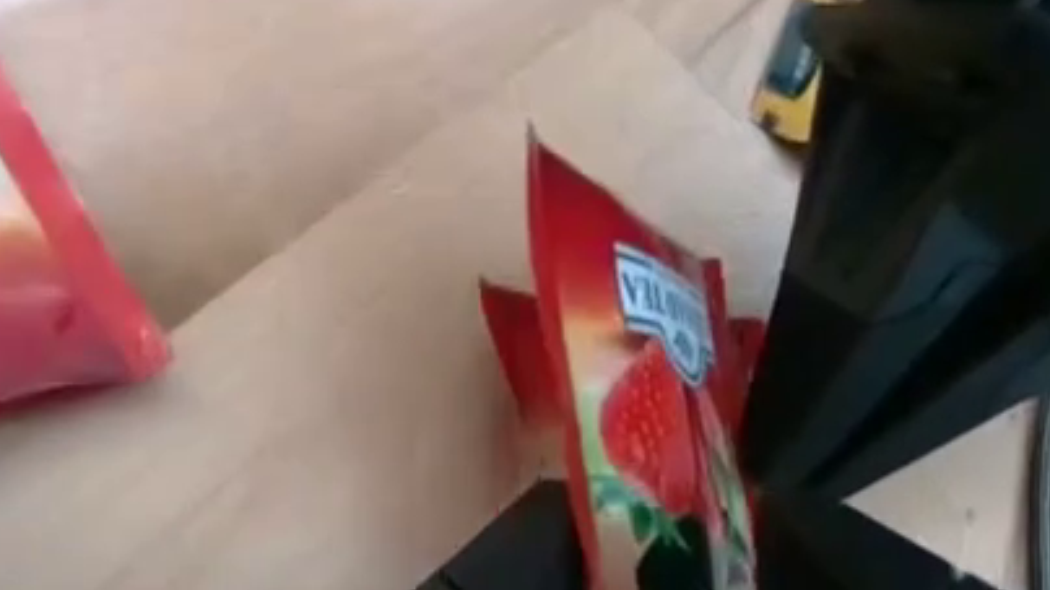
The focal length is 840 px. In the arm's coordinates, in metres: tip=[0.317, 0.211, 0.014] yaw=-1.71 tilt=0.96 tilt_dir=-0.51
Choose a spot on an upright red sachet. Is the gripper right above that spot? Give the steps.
Upright red sachet: at (661, 508)
Where the gripper would land: (643, 509)
Offset right in the picture ≈ 0.005 m
Offset up in the picture ≈ 0.002 m
Picture right, in the arm's axes = (cos(yaw), sin(yaw)) = (cos(-1.71), sin(-1.71)) = (-0.139, -0.990)
Picture up, in the arm's axes = (-sin(yaw), cos(yaw)) = (0.990, -0.139)
Move = offset right * picture right + offset up * picture up = 0.005 * (-0.139, -0.990) + 0.002 * (0.990, -0.139) = (0.001, -0.005) m
Target = tip + move = (0.317, 0.211) + (0.001, -0.005) = (0.318, 0.206) m
Distance to move = sqrt(0.001^2 + (-0.005)^2) = 0.005 m
Lined up (within 0.02 m)? 0.005 < 0.02, so yes
